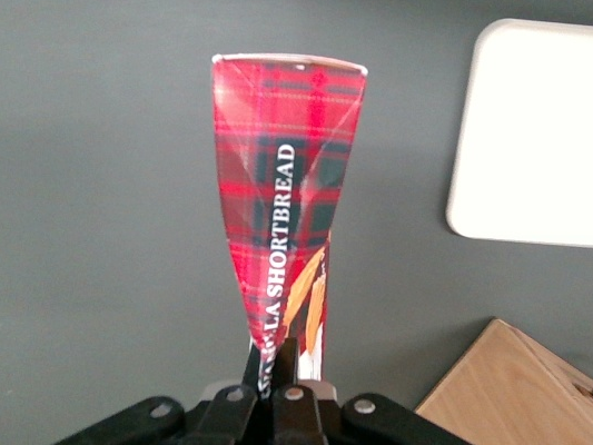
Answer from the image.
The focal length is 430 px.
Estimate the distance from the camera to the wooden two-drawer cabinet at 523,414. (Unit: mm) -> 486 mm
Any idea how far the surface at 65,428 is from the tray at 566,136 (mm)? -> 832 mm
Depth of the tray at 566,136 from the viewer (mm)? -> 525 mm
What's the z-distance of the surface at 62,194 from the camera (mm)? -> 557 mm
Report the depth value at the tartan box at 284,203. (Unit: mm) -> 112 mm
Can you estimate how far the tartan box at 284,203 is from the wooden two-drawer cabinet at 523,414 (mm)? -> 508 mm
Work out how far the surface at 407,214 is from the camera's viewpoint. (Unit: mm) -> 561 mm
Please tell me the depth of the surface at 20,20 as seen from the camera. (Unit: mm) -> 492 mm
